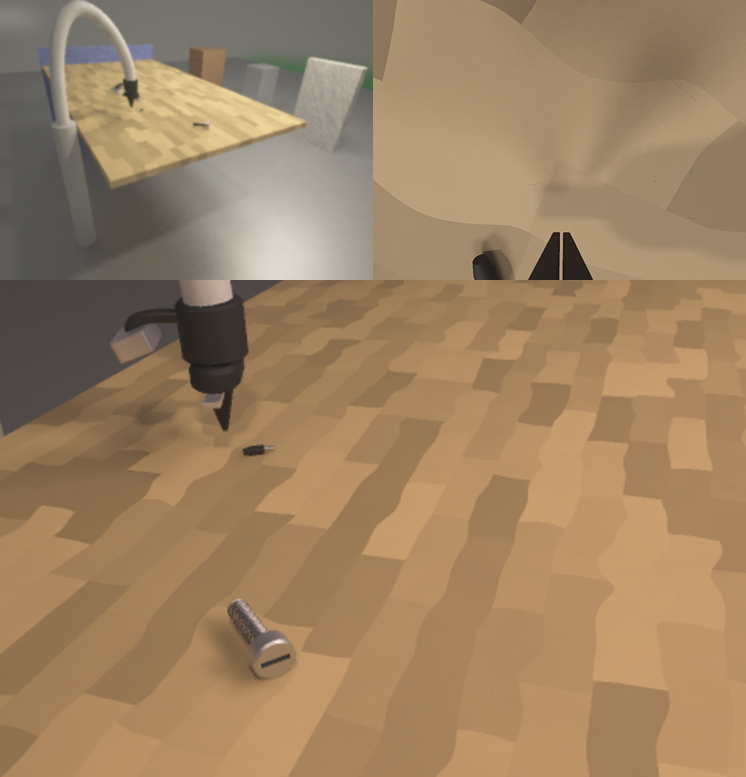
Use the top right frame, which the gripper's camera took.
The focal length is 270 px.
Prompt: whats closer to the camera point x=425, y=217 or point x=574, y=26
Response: point x=574, y=26

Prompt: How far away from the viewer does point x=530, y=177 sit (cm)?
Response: approximately 11.8 centimeters

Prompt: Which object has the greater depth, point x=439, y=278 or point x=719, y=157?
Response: point x=439, y=278

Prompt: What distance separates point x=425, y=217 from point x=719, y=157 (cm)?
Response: approximately 13.3 centimeters

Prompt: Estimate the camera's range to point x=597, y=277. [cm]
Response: approximately 13.6 centimeters

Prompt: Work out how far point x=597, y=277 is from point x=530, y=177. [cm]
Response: approximately 6.4 centimeters

